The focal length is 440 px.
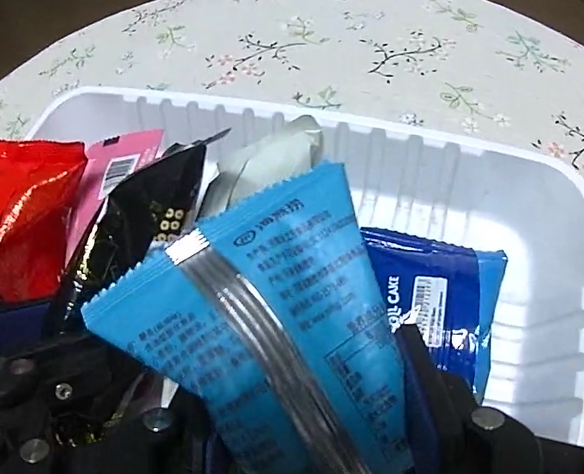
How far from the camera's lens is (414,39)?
0.244 metres

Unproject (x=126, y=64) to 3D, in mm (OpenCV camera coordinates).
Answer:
(-117, -119, 271)

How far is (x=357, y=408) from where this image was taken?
94 mm

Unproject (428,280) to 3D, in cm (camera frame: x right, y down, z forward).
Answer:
(4.3, 1.4, 13.2)

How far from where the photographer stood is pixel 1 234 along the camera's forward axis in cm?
14.7

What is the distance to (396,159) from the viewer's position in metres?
0.179

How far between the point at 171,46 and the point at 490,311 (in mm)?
260

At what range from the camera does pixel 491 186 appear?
0.168 m

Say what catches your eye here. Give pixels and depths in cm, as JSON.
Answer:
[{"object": "light blue snack packet", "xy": [278, 318], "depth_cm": 9.5}, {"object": "dark blue cake packet", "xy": [432, 297], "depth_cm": 12.9}, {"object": "tray", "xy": [568, 304], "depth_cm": 13.1}, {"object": "floral tablecloth", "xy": [390, 42], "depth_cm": 24.5}]

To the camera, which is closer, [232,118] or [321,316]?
[321,316]

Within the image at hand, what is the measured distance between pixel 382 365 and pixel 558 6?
4.595 feet

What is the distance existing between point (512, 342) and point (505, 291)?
0.022 metres

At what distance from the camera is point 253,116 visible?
188 millimetres

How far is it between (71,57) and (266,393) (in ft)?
1.039

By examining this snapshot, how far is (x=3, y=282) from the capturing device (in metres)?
0.146

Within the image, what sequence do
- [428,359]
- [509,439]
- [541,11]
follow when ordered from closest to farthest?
[509,439] → [428,359] → [541,11]

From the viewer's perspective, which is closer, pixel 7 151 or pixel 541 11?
pixel 7 151

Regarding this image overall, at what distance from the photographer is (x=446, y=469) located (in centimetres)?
6.6
